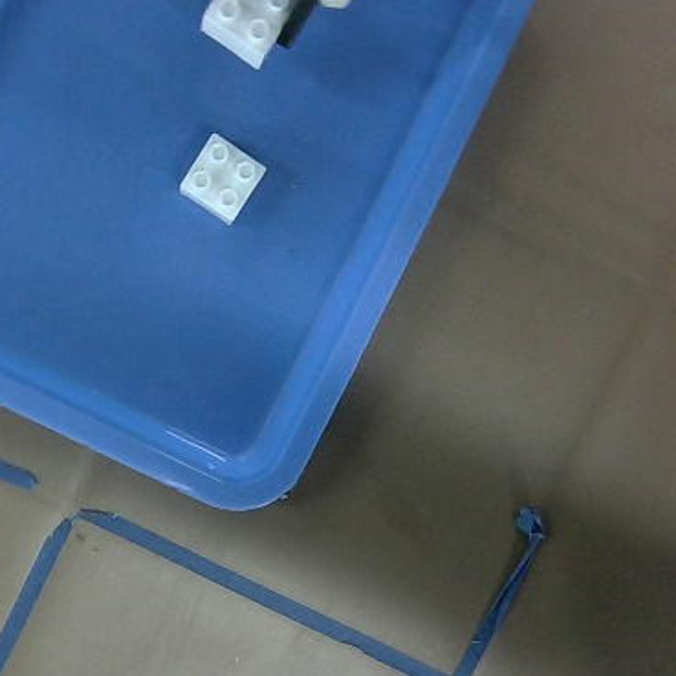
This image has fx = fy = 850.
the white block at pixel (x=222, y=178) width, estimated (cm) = 3.1
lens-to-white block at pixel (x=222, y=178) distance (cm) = 42.9
